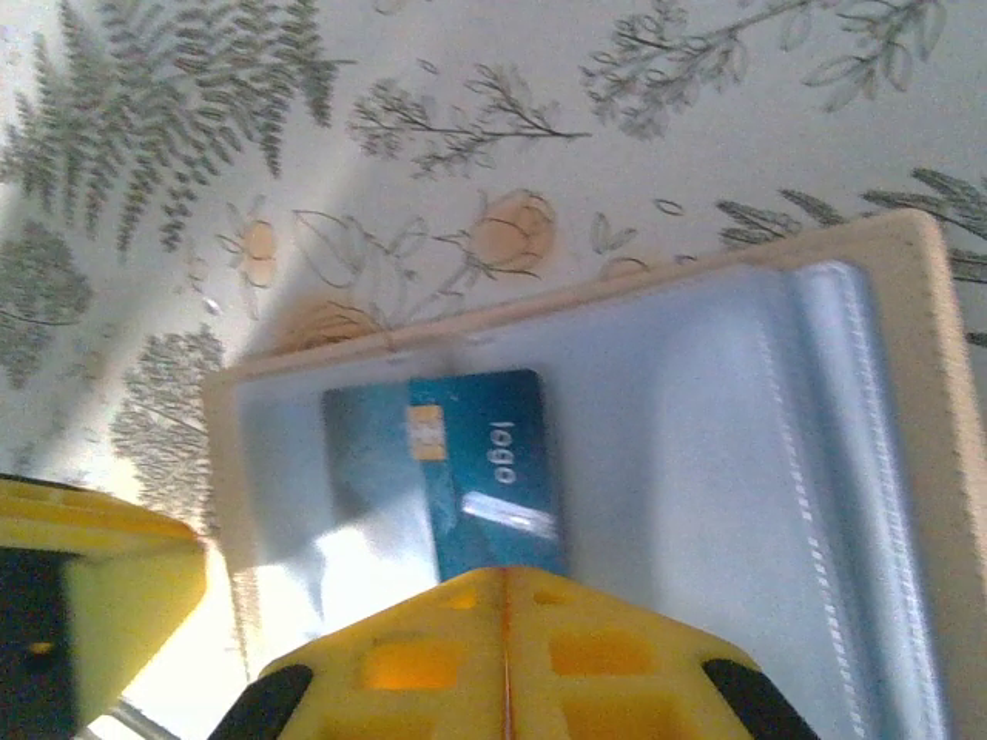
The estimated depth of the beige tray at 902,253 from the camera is 9.4 centimetres.
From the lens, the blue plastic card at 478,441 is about 11.7 centimetres away.
